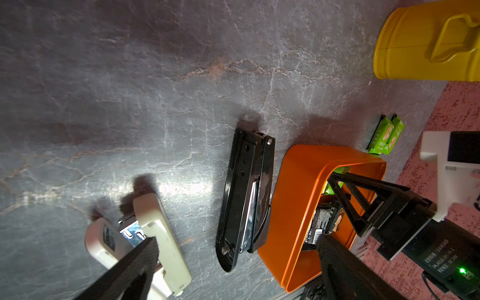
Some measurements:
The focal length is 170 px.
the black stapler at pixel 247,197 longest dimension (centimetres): 13.7
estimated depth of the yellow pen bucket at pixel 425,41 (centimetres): 20.6
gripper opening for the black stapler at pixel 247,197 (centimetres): 5.7
